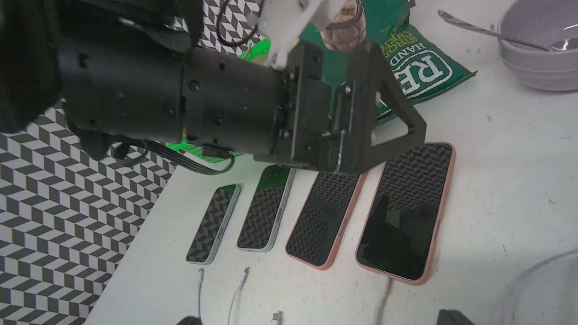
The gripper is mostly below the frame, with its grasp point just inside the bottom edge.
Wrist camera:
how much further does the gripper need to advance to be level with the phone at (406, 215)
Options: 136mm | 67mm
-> 136mm
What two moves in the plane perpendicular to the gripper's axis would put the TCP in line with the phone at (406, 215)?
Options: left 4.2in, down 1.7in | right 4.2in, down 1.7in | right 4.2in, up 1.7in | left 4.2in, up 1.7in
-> right 4.2in, down 1.7in
